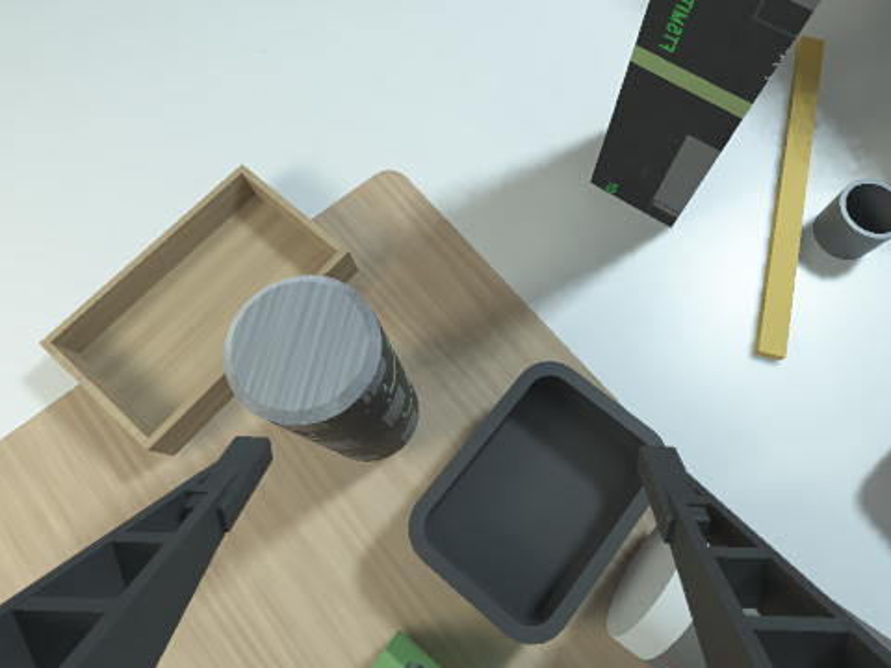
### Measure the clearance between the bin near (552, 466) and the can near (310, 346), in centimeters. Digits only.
3

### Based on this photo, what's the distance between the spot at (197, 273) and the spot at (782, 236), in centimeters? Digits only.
35

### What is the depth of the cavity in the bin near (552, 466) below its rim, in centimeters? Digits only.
3

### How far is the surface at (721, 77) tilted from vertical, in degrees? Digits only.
0

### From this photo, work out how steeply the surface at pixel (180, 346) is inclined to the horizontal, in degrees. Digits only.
0

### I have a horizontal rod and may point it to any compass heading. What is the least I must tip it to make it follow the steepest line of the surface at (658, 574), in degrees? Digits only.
90

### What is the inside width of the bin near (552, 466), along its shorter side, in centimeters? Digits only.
7

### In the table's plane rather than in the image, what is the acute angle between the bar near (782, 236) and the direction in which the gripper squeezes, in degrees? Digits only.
76

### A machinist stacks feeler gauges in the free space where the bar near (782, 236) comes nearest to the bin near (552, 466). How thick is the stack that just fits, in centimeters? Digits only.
9

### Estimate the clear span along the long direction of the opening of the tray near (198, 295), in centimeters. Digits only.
13

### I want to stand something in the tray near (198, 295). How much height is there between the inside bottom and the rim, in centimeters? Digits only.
2

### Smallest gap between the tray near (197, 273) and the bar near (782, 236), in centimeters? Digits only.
24

